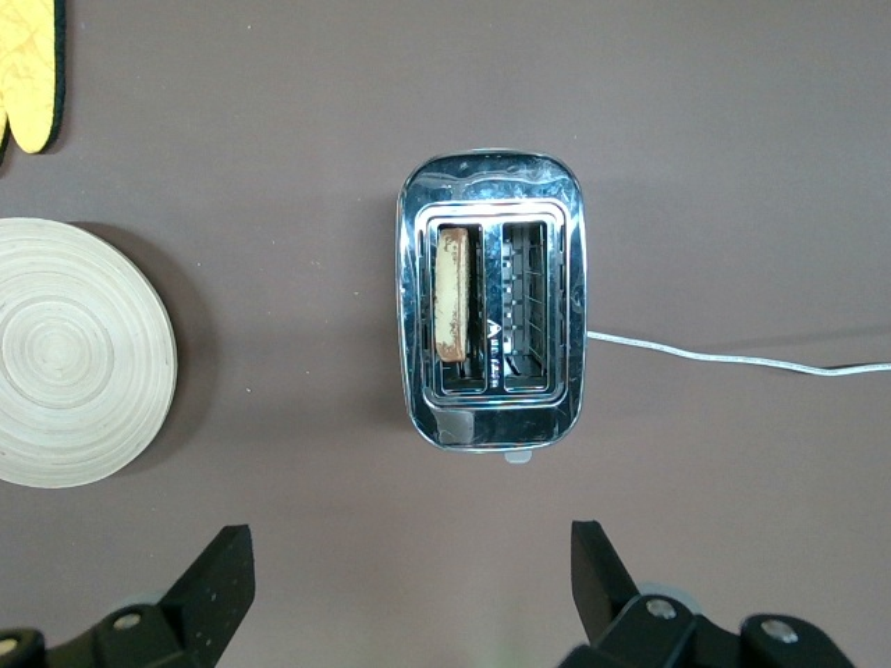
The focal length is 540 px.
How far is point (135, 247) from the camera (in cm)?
61.1
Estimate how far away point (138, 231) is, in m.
0.608
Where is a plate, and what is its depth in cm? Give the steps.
Location: (88, 347)
Opposite edges: (88, 233), (88, 482)
Apparent size = 482 − 233 = 249 px
True size ≈ 28.7 cm
Distance = focal length × true size / apparent size = 540 × 28.7 / 249 = 62.2 cm
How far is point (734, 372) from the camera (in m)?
0.632
